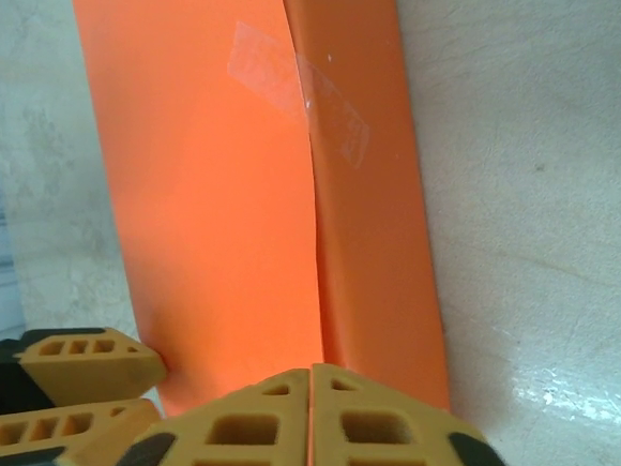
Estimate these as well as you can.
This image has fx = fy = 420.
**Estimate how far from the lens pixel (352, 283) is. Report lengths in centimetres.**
13.7

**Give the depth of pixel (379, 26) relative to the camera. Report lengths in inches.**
6.4

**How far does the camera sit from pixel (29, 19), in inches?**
17.4

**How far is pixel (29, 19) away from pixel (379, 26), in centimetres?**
45.2

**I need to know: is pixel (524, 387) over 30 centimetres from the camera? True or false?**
false

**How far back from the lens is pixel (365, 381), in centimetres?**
8.2

